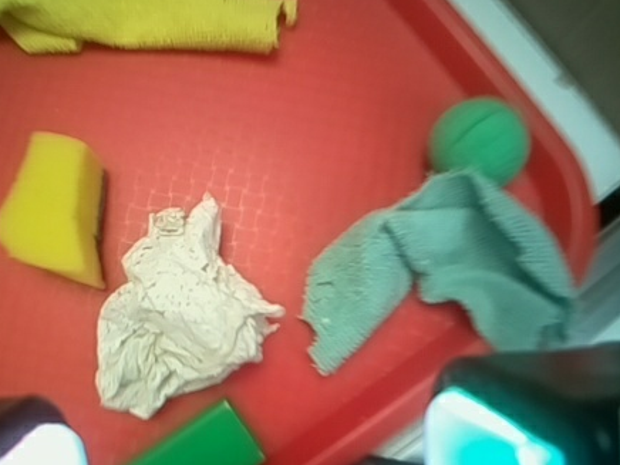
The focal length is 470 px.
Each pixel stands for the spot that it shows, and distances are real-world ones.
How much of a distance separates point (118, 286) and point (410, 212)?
0.430 ft

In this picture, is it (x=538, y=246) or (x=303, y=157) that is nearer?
(x=538, y=246)

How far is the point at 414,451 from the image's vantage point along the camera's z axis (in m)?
0.196

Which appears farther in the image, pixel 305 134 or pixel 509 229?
pixel 305 134

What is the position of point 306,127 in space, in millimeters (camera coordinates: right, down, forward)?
(-2, -51, 230)

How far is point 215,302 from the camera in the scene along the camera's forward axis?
17.1 cm

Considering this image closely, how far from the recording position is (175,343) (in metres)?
0.179

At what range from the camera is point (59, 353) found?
0.194m

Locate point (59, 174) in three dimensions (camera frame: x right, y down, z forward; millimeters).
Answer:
(-101, -24, 181)

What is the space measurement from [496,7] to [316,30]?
0.333ft

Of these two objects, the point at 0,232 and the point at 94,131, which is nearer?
the point at 0,232

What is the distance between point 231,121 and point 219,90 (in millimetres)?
17

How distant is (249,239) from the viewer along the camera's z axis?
0.214 m

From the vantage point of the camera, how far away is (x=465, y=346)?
20.4 centimetres

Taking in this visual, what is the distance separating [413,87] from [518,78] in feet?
0.166

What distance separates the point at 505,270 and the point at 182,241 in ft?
0.440

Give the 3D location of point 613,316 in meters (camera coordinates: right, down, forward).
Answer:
(0.141, 0.038, 0.220)

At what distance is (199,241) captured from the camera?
0.181 m

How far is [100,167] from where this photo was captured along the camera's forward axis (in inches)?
7.82

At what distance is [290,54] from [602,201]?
6.75 inches

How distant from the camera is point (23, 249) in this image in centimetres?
17.5
